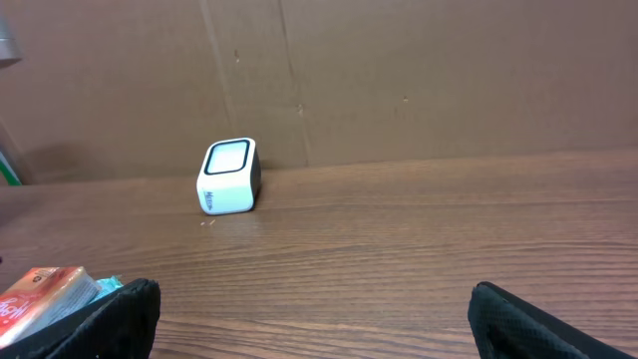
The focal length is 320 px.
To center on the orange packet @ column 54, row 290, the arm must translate left.
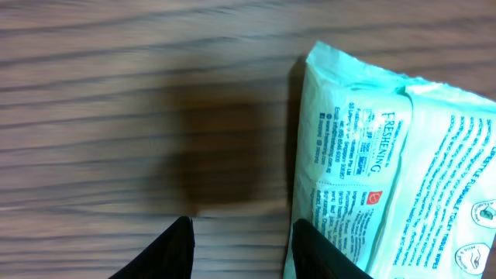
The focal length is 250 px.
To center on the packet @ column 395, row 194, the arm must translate right.
